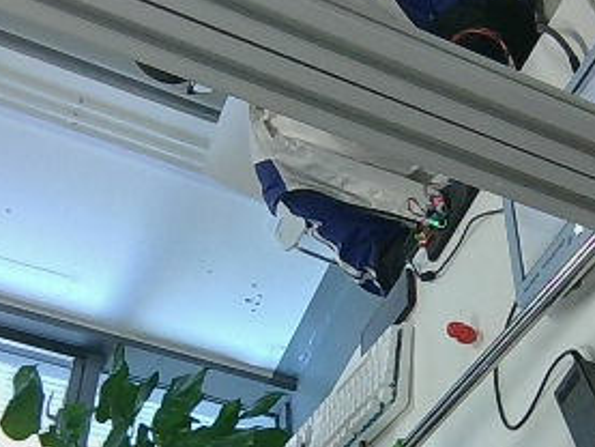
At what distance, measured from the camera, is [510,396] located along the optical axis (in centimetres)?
101.3

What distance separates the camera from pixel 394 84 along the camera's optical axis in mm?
507

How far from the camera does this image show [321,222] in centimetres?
172.0

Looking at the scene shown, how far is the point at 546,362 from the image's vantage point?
3.165 ft

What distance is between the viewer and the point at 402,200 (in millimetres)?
1643

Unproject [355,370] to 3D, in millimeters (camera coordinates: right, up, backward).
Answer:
(83, -211, -1421)

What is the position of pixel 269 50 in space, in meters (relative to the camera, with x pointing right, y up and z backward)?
(-0.013, 0.084, -0.498)

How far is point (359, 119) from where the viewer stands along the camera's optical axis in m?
0.52

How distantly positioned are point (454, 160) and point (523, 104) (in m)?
0.05

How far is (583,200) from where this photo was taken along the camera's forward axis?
548 millimetres

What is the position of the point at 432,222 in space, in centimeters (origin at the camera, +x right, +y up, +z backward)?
(18.1, 0.2, -133.4)

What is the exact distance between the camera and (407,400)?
4.136ft

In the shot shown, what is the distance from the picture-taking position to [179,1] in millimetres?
483

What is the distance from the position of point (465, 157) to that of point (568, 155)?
0.184ft
